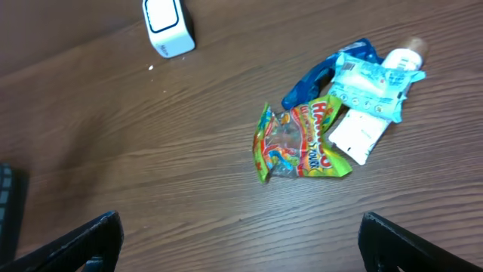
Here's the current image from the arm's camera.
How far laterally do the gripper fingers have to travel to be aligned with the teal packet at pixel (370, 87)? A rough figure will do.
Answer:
right: 19 cm
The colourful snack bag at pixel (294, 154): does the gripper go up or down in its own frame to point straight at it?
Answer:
down
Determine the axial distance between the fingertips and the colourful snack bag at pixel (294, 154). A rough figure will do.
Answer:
28 cm
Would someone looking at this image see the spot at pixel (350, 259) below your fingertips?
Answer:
yep
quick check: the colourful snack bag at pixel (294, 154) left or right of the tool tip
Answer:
right
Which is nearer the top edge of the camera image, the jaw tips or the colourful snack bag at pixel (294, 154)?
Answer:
the colourful snack bag at pixel (294, 154)
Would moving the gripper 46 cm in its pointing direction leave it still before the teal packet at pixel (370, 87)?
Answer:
nope
